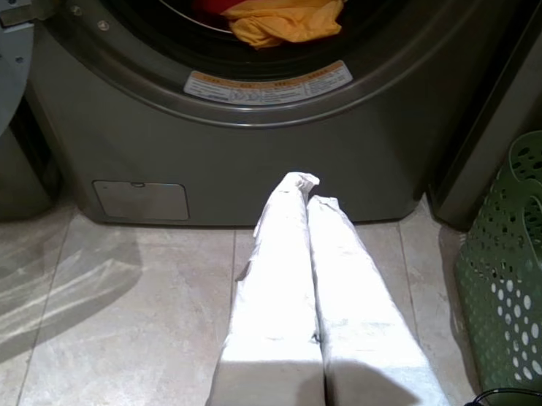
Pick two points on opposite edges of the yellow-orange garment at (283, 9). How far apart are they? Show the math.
Real size ≈ 17.1 cm
Opposite edges: (228, 18), (342, 1)
Size in the image = √((342 - 228)² + (18 - 1)²) = 115 px
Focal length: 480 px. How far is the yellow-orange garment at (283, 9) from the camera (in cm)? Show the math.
Depth = focal length × real size / size in the image = 480 × 17.1 / 115 = 71.4 cm
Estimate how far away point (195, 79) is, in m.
0.691
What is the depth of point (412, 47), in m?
0.644
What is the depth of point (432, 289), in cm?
90.1
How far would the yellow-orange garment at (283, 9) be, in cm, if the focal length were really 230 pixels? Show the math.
Depth = focal length × real size / size in the image = 230 × 17.1 / 115 = 34.2 cm
